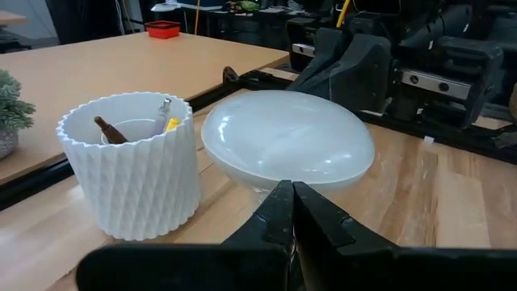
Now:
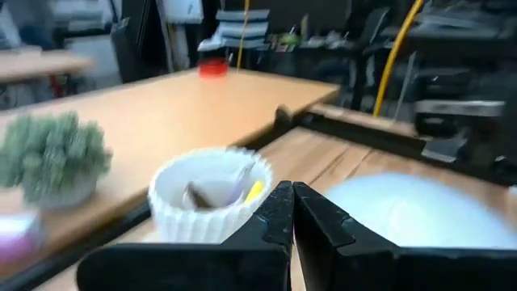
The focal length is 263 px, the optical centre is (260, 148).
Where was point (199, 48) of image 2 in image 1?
[153, 9]
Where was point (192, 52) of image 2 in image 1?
[147, 18]
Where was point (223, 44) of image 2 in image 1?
[178, 7]
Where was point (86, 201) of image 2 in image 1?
[5, 158]
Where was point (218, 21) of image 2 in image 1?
out of view
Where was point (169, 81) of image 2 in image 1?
[113, 41]
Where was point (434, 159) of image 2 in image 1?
[366, 114]
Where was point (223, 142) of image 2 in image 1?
hidden
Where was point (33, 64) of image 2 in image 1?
out of view
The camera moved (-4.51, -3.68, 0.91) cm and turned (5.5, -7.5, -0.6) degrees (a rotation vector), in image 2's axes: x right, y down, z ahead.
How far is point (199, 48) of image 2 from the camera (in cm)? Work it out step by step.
Match in image 1: (153, 9)
Lens distortion: small
Corrected for the turn = (153, 9) rotated by (-5.5, 7.5, 0.6) degrees = (196, 44)
Parallax in y = 44 - 48 = -4 px, too small to triangulate
Estimated depth ≈ 245.3 cm
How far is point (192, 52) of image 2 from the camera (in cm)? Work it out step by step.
Match in image 1: (147, 18)
Lens distortion: small
Corrected for the turn = (147, 18) rotated by (-5.5, 7.5, 0.6) degrees = (191, 52)
Parallax in x = 191 - 192 = -1 px, too small to triangulate
Estimated depth ≈ 394.6 cm
